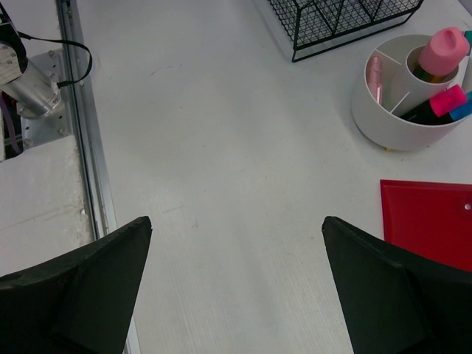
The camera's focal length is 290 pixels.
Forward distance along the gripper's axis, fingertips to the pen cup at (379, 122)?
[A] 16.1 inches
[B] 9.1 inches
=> [B] 9.1 inches
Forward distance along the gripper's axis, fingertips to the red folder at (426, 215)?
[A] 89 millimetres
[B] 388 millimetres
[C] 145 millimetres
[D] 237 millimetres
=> [C] 145 millimetres
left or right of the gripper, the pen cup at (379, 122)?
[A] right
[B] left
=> [A] right
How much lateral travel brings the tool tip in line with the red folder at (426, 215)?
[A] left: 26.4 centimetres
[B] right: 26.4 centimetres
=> [B] right: 26.4 centimetres
